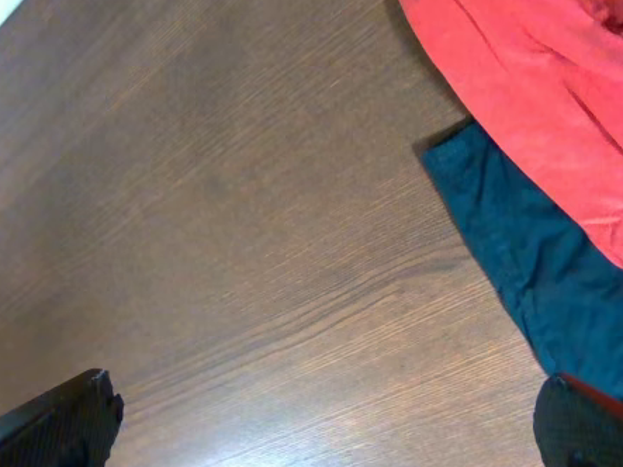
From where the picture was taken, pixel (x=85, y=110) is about 0.44m away.
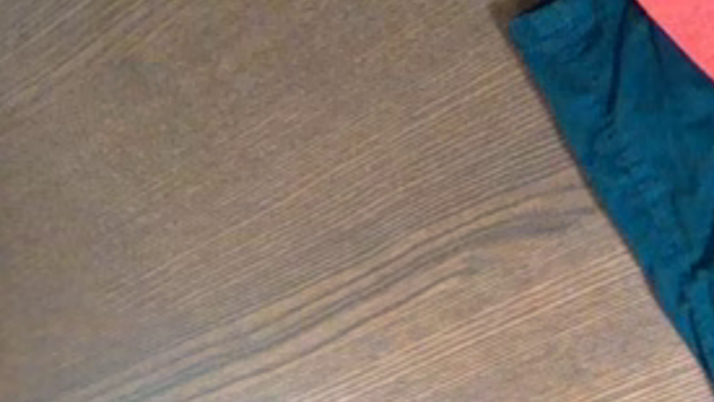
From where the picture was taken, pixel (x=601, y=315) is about 0.36m away.
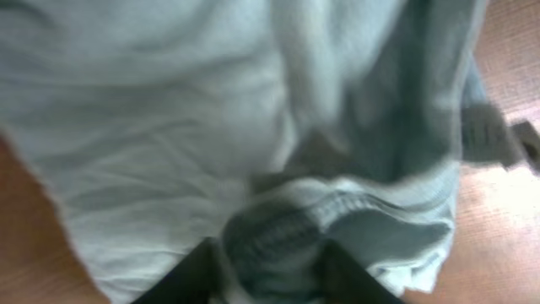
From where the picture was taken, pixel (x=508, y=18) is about 0.11m away.
